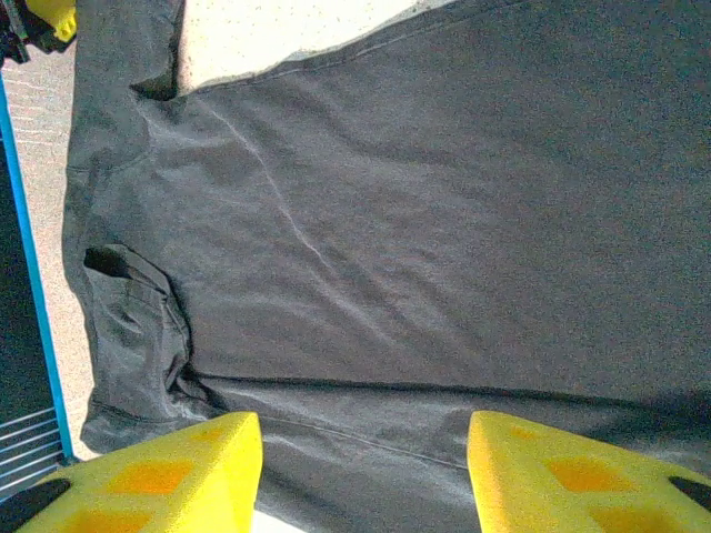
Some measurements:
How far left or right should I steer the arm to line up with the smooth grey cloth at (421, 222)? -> right 3.4 centimeters
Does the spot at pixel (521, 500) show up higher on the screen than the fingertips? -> no
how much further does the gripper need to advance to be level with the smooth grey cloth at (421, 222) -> 16.7 centimeters
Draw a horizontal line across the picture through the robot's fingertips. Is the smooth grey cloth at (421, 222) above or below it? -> above
